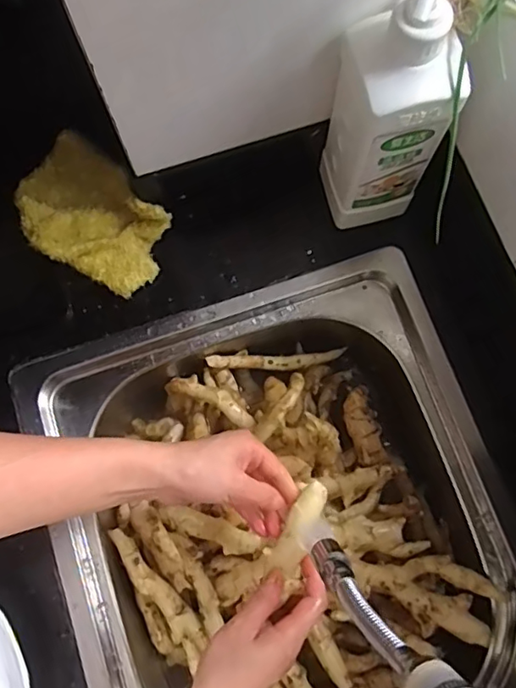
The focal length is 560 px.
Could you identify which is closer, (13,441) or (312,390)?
(13,441)

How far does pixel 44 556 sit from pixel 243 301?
0.994 feet

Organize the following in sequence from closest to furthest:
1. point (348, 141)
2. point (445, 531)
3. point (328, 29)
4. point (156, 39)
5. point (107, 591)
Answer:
point (156, 39) < point (328, 29) < point (348, 141) < point (107, 591) < point (445, 531)

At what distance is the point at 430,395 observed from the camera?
570mm

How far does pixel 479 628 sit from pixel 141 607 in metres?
0.321

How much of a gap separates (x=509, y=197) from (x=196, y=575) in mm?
453

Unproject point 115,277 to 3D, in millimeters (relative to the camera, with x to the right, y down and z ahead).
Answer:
(-141, -66, 562)

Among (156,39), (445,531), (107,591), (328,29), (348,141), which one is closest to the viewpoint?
(156,39)

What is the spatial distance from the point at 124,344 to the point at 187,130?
214mm

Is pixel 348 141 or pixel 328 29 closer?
pixel 328 29

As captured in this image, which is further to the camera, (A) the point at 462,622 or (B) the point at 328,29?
(A) the point at 462,622

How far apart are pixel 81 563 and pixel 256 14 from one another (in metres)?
0.478

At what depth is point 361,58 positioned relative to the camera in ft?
1.296

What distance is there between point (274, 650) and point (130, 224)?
0.408m

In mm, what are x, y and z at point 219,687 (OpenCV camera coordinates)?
(-26, 237, 392)

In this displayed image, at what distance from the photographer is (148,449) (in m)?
0.426

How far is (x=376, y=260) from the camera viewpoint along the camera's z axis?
58.8 centimetres

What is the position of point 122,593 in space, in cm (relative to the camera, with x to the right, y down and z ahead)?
(-13.3, 24.5, 55.8)

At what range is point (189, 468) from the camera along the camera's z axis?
42.9 cm

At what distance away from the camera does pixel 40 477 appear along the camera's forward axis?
0.396 m

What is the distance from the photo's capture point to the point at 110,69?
1.270ft

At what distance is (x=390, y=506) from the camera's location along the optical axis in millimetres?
593

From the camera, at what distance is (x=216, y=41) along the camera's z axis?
394mm
